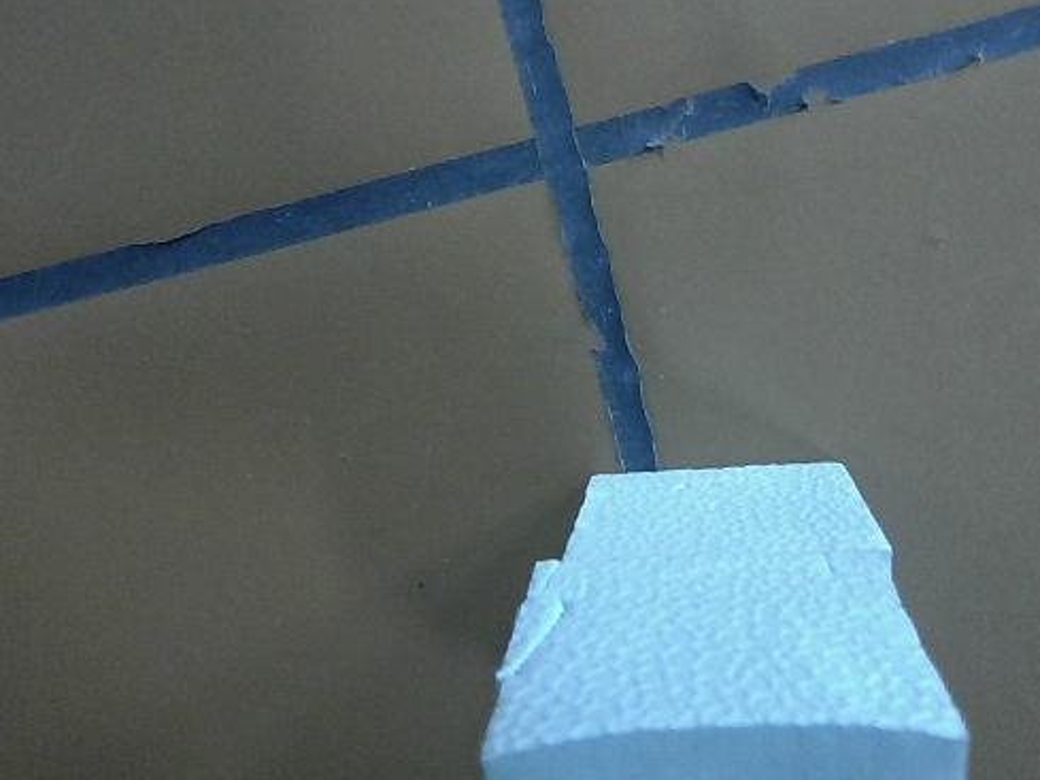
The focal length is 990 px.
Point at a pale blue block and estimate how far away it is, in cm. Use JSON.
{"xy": [719, 630], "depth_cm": 13.8}
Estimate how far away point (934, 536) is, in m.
0.234
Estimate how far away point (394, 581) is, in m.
0.238
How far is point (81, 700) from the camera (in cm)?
24.1
